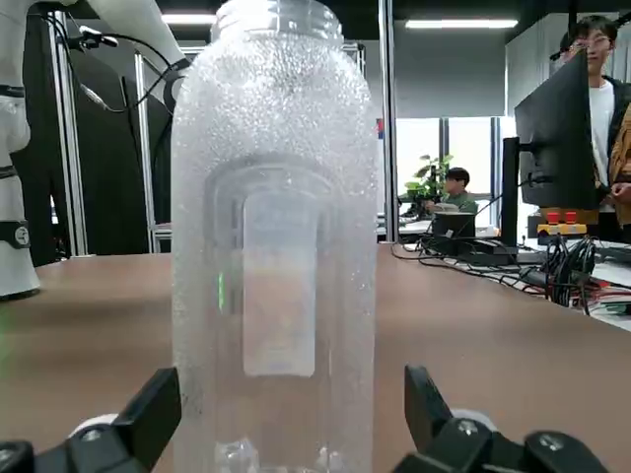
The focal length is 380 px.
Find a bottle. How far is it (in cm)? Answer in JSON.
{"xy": [274, 140], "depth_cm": 13.7}
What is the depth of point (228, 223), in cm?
13.9
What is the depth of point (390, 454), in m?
0.250
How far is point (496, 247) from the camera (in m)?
0.966
